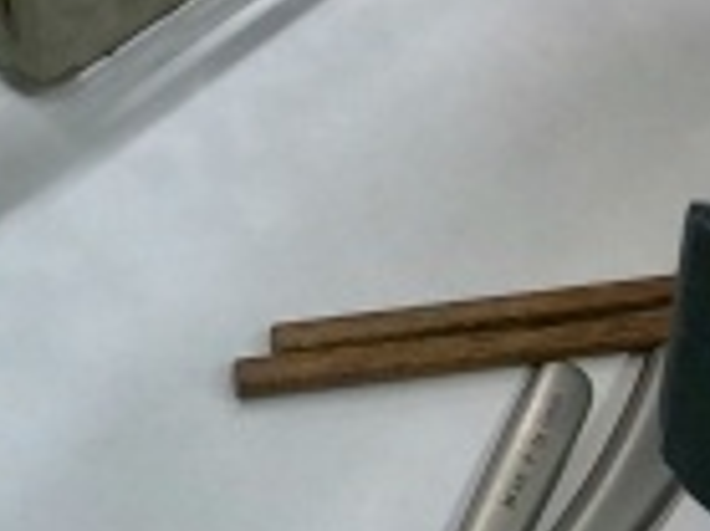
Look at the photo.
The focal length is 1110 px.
| camera proximity the spot at 344,33 vs the spot at 99,186 | the spot at 99,186 |
| nearest to cam (the spot at 508,416|the spot at 355,63) | the spot at 508,416 |
| depth reading for the spot at 252,482 | 22 centimeters |
| the spot at 263,160 depth (from camera) | 26 centimeters |
| the spot at 355,63 → the spot at 33,319 length | 11 centimeters |
| the spot at 33,319 depth value | 23 centimeters |
| d(the spot at 252,482, the spot at 263,160) | 8 centimeters |
